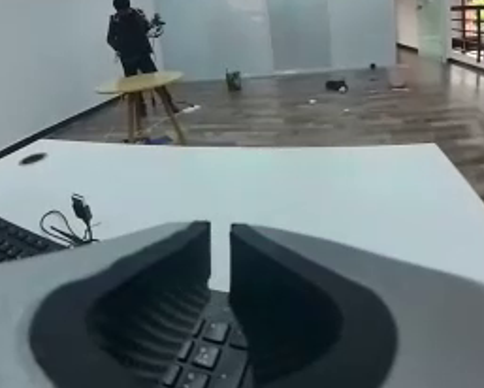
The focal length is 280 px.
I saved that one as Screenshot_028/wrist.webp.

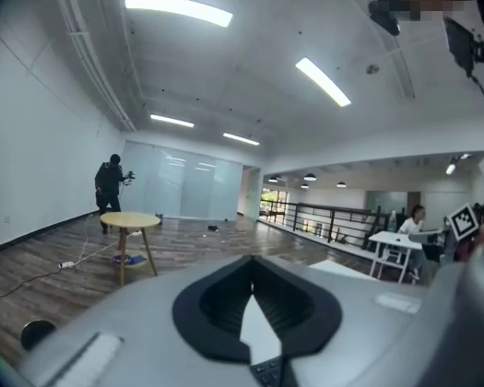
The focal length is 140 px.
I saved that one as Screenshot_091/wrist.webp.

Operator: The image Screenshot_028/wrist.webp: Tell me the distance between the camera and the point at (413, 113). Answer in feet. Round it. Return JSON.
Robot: {"value_ft": 8}
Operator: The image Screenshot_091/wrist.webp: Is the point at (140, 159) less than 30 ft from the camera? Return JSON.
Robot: {"value": true}
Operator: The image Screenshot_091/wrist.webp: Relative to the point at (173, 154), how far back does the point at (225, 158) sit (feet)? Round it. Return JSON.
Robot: {"value_ft": 3}
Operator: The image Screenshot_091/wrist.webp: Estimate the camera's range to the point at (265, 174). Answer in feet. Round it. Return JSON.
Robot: {"value_ft": 19}
